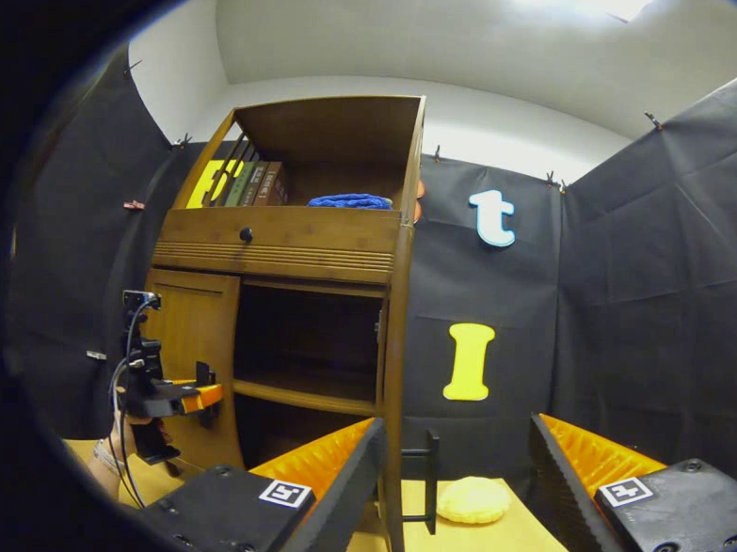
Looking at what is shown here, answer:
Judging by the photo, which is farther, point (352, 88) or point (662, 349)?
point (352, 88)

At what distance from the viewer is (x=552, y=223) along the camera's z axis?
1.110 metres

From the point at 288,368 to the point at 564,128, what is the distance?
234.2cm

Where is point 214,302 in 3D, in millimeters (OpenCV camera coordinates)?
(-300, 52, 524)

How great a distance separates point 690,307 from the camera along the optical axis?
1.342 feet

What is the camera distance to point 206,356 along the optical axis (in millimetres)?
499

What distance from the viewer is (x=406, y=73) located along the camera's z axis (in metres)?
1.752

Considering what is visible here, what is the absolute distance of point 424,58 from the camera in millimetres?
1575

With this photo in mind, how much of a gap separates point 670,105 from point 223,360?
116.78 inches

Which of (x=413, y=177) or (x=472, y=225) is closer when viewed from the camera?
(x=413, y=177)

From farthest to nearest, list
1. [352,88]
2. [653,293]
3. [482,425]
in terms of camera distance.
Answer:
[352,88] → [482,425] → [653,293]

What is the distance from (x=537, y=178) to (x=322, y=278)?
1.230 metres

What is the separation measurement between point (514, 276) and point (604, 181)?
56.6 cm

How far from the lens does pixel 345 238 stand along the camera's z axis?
0.521m

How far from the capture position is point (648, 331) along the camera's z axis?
1.755 feet

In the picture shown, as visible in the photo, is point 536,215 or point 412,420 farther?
point 536,215

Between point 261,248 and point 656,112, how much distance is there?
9.046 feet

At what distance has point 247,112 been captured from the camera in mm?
783

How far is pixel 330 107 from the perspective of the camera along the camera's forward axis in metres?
0.761

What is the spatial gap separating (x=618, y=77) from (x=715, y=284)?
1.966 m

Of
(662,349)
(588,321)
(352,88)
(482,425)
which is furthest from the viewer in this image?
(352,88)

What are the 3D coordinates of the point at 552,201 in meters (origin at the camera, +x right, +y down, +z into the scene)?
(0.811, -0.400, 1.149)

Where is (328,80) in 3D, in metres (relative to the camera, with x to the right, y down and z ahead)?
(-0.434, -1.621, 1.818)
